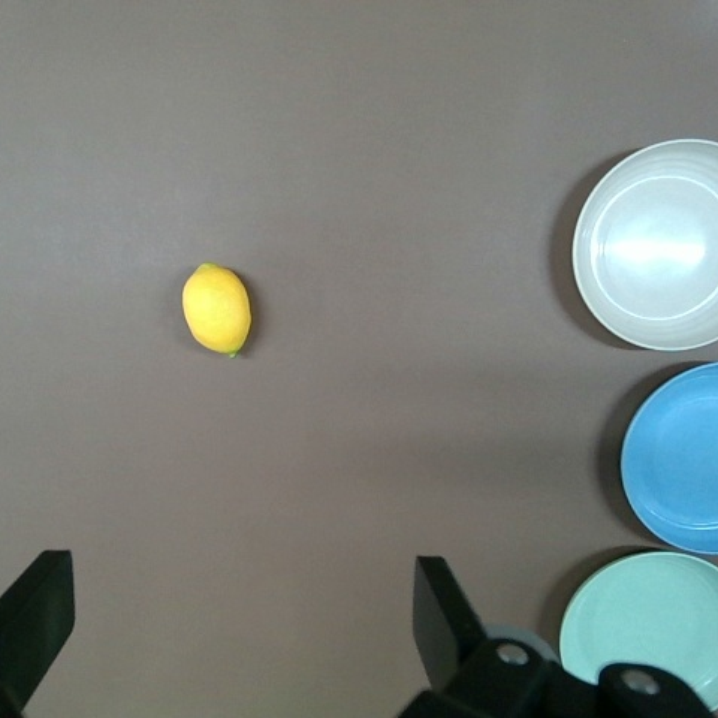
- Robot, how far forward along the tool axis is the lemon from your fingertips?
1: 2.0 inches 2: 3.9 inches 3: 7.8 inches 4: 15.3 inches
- 4
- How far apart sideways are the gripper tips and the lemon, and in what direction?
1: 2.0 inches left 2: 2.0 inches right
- 1
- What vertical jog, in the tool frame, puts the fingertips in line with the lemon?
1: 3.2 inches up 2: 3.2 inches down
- 1
